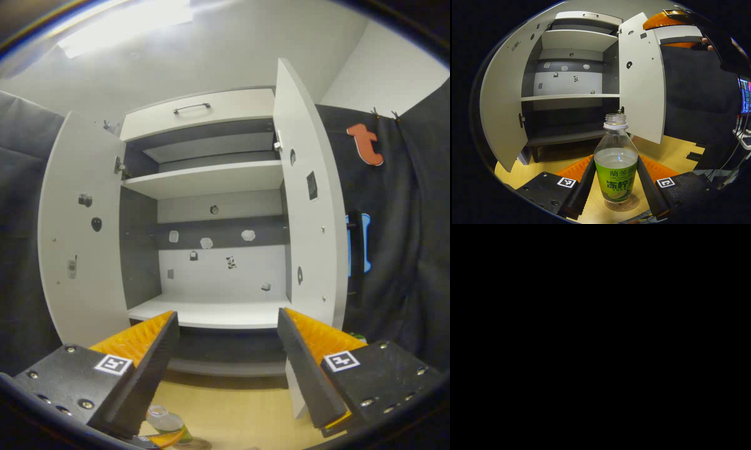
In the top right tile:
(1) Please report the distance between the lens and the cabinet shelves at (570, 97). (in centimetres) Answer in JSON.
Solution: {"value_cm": 37.7}
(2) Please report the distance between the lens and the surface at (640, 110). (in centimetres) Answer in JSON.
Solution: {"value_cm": 36.2}
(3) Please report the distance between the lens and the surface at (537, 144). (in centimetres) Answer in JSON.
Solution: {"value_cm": 35.8}
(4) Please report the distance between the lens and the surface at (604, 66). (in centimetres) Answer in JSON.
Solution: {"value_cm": 66.7}
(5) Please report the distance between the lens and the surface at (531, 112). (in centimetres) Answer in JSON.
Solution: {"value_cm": 50.7}
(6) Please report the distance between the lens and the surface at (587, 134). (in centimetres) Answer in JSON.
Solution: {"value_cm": 47.5}
